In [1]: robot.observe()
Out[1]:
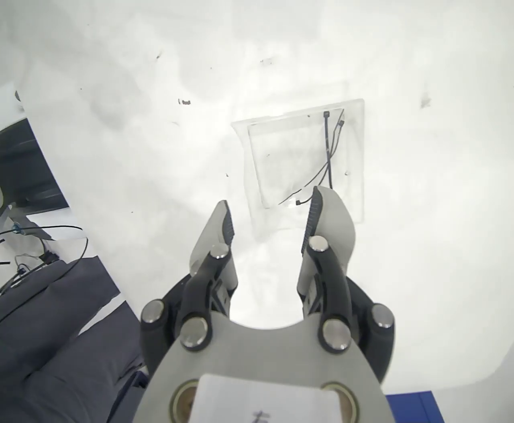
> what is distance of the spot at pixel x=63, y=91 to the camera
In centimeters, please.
17.8
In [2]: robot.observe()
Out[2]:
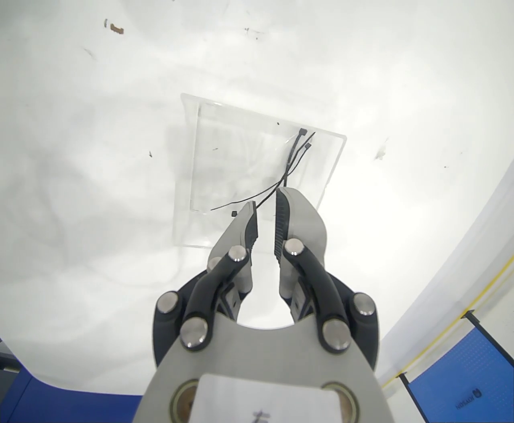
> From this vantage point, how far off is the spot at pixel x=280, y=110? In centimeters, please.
13.0
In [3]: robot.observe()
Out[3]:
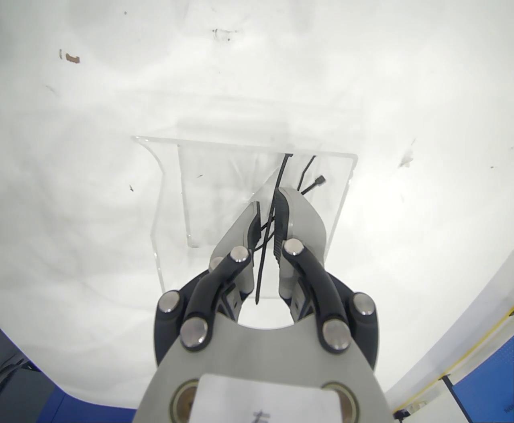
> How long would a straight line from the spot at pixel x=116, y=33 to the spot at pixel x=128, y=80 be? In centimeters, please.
2.1
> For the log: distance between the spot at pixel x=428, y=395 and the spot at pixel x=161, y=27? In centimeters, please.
427.0
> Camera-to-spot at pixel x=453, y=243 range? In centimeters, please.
15.5
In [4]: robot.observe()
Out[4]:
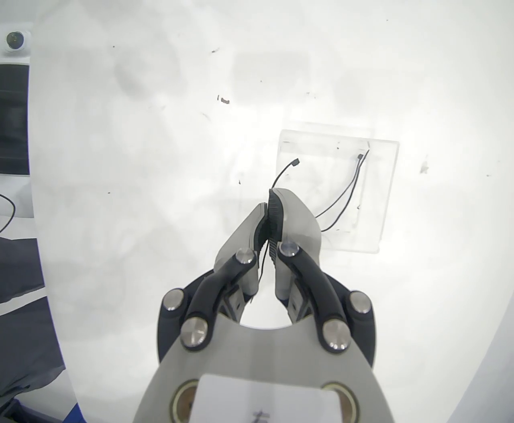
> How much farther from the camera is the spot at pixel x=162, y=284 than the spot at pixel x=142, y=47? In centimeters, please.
4.2
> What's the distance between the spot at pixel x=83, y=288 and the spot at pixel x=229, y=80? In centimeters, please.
27.5
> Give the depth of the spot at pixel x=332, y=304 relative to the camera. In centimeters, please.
6.3
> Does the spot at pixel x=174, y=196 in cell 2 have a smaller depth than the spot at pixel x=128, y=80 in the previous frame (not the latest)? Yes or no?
No
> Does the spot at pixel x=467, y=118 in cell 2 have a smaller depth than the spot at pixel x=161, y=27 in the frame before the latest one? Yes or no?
No
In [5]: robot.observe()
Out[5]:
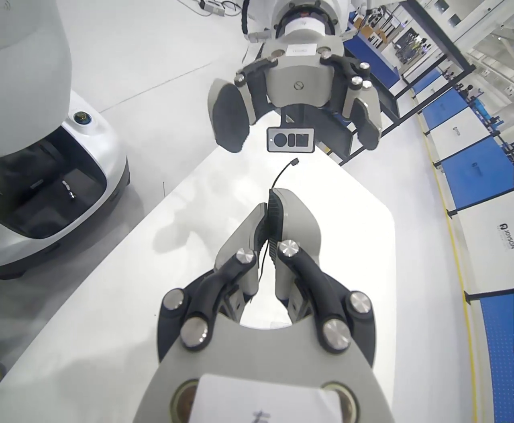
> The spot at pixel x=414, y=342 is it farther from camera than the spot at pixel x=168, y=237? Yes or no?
Yes
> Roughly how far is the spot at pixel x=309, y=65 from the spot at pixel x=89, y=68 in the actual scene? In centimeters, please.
161.9
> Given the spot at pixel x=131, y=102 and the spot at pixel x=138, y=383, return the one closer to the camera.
spot at pixel x=138, y=383
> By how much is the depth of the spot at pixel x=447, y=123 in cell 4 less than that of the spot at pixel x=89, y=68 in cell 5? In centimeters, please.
91.5
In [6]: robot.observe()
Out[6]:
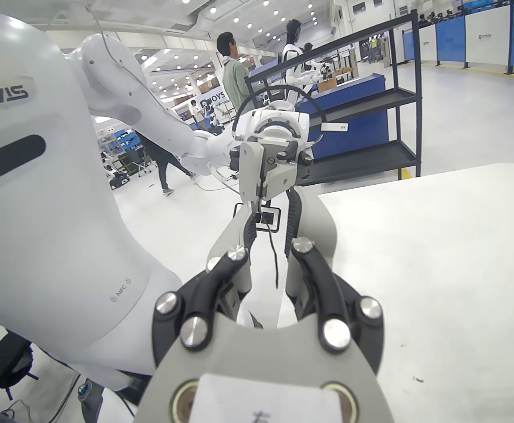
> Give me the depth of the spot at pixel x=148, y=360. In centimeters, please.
32.4
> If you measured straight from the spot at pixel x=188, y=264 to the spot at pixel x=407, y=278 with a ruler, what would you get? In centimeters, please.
169.1
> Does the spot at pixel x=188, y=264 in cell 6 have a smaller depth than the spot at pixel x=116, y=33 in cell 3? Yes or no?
No
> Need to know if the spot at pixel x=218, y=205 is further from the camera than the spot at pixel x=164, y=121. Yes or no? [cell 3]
Yes
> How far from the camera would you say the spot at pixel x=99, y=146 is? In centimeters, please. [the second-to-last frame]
60.7
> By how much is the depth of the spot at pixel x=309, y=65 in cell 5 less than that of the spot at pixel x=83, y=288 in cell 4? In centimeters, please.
4.9
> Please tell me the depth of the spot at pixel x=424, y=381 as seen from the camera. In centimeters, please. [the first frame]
27.8
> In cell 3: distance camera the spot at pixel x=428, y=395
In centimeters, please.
229.0
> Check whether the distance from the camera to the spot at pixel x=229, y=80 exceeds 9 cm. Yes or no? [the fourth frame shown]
Yes
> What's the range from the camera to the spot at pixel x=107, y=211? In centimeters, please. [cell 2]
14.7
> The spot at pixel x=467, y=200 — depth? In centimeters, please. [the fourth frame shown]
18.2
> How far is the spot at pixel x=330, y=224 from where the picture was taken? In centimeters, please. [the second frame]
18.2
